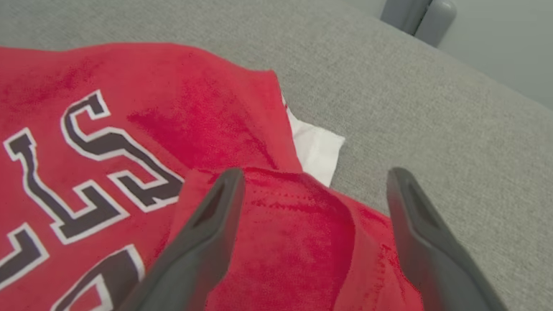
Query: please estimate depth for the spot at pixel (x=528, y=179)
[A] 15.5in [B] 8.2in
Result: [B]
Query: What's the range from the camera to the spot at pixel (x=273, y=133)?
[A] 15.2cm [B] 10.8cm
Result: [A]
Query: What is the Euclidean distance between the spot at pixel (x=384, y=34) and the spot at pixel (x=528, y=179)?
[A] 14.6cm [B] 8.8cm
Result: [A]
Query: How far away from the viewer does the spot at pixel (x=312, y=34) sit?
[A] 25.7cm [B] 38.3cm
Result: [A]
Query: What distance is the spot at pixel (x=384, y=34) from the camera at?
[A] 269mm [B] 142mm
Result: [A]
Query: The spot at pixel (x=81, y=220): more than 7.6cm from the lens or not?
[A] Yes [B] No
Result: [A]
